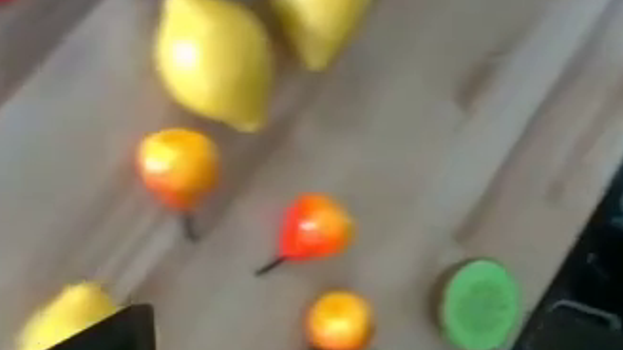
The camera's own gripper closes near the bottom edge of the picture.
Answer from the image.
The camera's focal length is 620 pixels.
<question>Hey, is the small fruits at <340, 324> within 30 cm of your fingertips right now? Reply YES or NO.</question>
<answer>YES.</answer>
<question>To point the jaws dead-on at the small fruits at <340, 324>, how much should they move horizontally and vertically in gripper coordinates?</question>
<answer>1.5 cm to the right, 8.6 cm down.</answer>
